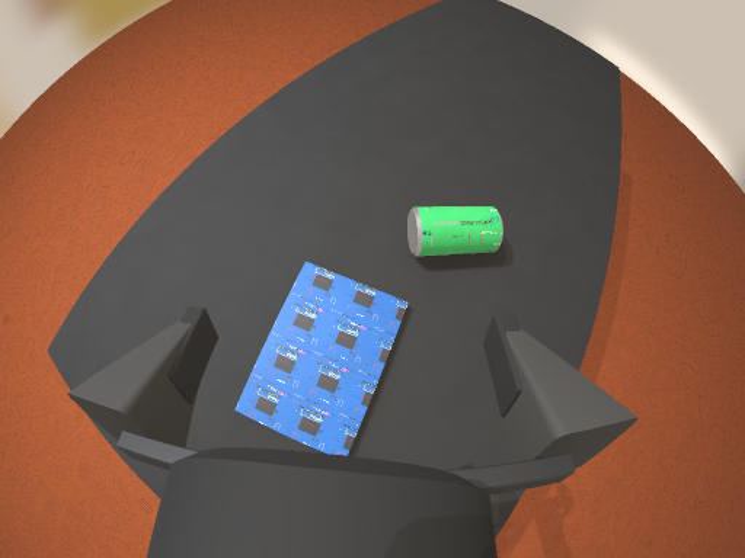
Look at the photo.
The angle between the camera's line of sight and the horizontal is 68°.
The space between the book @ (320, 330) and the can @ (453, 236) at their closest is 62 millimeters.
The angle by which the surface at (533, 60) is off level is 0°.
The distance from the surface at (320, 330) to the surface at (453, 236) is 203 millimeters.
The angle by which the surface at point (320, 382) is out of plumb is 90°.
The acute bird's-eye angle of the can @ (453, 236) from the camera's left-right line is 6°.
